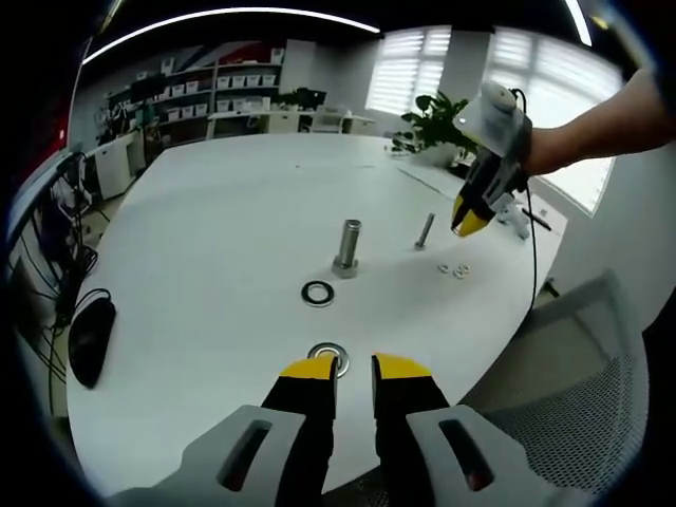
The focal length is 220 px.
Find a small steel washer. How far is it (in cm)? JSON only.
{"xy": [318, 303], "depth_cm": 23.0}
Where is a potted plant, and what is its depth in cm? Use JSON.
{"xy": [433, 136], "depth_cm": 84.1}
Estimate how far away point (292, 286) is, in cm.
24.2
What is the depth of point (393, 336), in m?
0.21
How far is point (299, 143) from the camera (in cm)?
81.9
